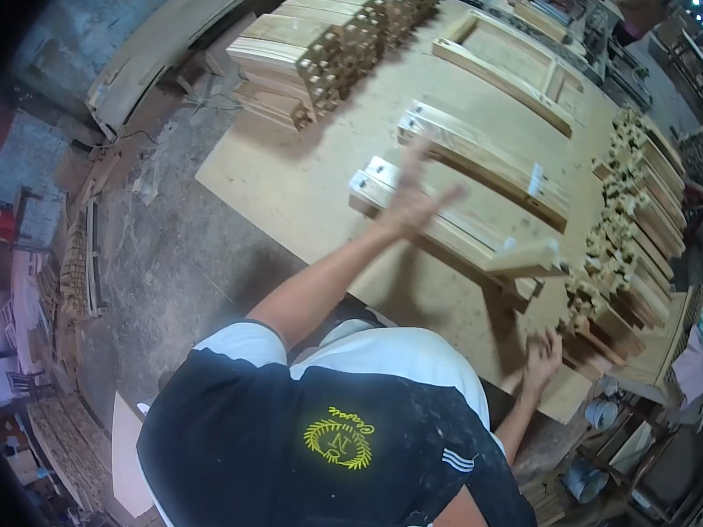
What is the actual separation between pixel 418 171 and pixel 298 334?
0.920 feet

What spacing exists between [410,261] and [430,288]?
0.232 feet

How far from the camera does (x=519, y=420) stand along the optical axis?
38.4cm

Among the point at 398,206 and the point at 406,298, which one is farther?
the point at 406,298

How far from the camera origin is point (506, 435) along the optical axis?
38.2 centimetres

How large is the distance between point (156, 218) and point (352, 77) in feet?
5.38

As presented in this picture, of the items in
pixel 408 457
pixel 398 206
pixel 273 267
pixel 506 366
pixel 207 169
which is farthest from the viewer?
pixel 273 267

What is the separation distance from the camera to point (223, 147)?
64.7cm

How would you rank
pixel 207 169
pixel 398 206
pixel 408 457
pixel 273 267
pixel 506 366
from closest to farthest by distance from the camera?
pixel 408 457 < pixel 398 206 < pixel 506 366 < pixel 207 169 < pixel 273 267

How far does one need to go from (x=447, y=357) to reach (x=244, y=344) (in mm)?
259

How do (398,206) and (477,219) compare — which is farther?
(477,219)

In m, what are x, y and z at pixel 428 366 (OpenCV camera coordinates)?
(0.088, 0.121, 0.301)

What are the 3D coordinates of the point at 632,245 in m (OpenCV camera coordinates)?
(0.598, -0.042, 0.364)

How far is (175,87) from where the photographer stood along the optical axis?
1575mm

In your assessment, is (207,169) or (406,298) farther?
(207,169)

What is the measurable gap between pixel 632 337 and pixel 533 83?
771 mm

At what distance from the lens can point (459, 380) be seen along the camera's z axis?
0.31m

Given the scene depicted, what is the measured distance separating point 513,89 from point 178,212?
1.83 m

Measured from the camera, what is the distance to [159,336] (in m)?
1.52

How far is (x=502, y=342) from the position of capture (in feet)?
1.77

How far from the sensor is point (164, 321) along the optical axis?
1520mm

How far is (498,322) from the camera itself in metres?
0.55

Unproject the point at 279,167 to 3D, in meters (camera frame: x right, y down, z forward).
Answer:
(-0.176, -0.230, 0.629)
